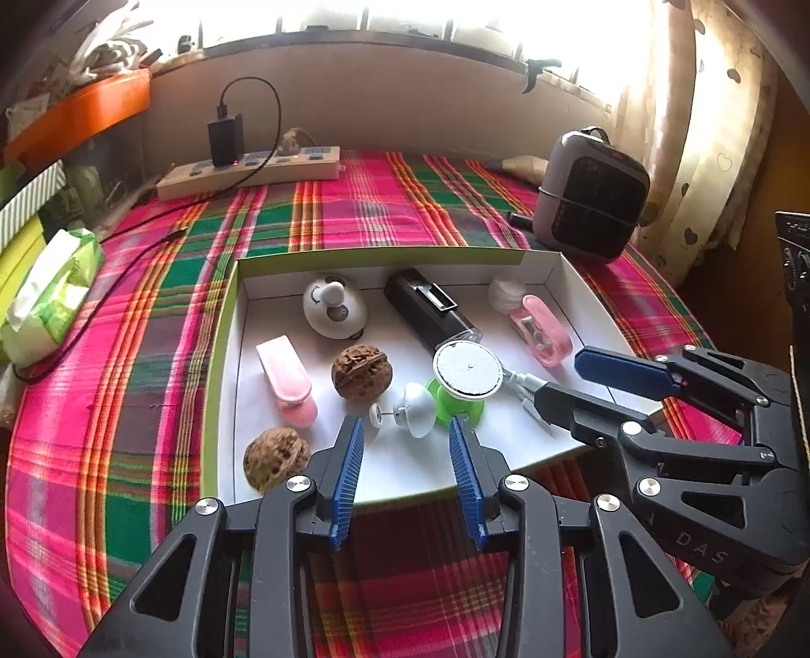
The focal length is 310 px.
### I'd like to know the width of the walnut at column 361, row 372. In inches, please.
1.2 in

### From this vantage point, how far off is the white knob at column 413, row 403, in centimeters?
13.7 cm

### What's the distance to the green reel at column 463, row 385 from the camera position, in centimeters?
13.7 cm

